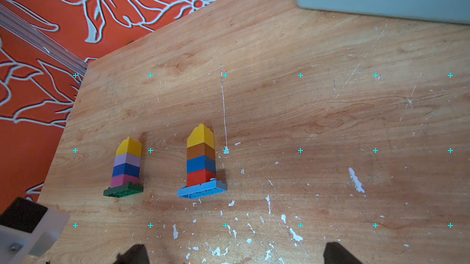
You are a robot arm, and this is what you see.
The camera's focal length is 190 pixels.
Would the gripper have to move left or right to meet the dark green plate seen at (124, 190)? left
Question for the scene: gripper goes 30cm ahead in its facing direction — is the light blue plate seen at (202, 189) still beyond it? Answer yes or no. no
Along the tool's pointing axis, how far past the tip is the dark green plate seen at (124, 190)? roughly 19.9cm
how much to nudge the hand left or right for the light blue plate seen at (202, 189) 4.6cm to the left
